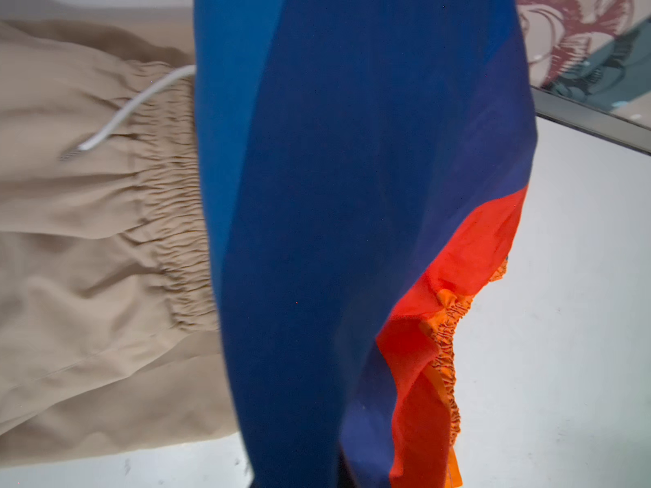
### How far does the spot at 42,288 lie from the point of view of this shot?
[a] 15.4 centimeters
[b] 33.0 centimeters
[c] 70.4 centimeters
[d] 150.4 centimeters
[a] 15.4 centimeters

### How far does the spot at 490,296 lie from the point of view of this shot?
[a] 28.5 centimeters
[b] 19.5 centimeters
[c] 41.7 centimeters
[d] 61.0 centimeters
[a] 28.5 centimeters

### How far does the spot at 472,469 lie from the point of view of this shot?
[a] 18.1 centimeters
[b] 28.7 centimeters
[b] 28.7 centimeters

